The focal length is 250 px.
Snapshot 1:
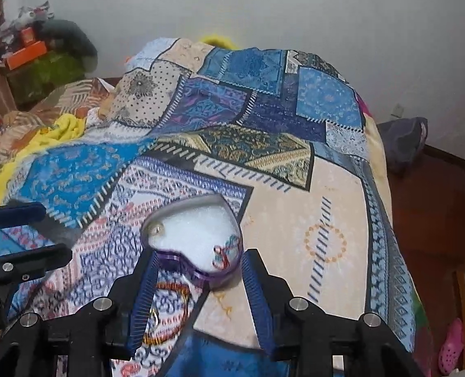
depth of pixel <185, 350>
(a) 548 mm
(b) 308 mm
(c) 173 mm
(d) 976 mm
c
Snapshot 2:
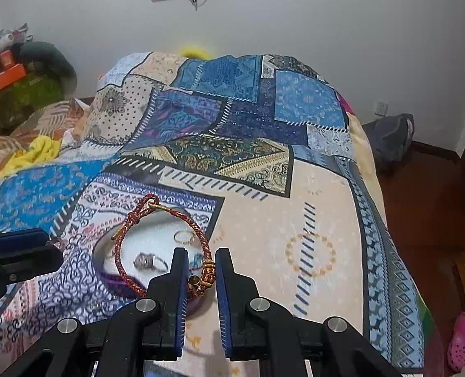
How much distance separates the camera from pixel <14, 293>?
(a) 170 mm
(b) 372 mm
a
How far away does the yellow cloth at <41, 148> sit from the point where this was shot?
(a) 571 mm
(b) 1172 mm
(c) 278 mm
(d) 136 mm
a
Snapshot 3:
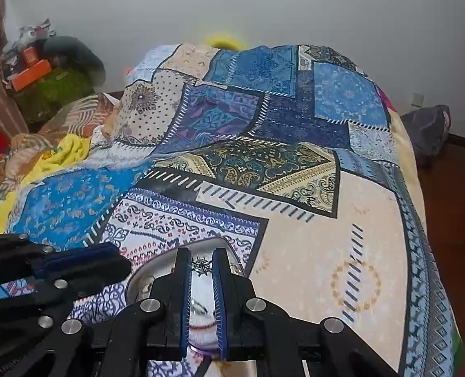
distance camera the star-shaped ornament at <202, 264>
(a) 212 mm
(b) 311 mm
a
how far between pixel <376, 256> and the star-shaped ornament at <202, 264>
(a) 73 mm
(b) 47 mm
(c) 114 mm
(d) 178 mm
d
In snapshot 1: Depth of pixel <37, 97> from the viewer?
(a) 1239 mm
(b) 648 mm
a
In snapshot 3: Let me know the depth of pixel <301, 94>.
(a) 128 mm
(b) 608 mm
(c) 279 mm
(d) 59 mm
b
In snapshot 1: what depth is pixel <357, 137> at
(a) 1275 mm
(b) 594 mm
b
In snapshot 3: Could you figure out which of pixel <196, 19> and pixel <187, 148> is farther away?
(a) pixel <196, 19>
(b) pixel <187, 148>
a
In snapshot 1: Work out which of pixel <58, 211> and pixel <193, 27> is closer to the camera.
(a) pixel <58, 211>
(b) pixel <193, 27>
a
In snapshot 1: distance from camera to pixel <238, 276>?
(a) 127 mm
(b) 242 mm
b
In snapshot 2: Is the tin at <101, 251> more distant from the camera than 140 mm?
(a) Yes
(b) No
a
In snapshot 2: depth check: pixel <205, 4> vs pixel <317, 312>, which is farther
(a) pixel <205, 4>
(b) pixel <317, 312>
a
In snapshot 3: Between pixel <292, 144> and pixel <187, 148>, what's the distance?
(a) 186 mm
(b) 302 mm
a
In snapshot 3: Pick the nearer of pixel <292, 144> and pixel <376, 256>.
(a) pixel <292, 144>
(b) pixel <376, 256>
b
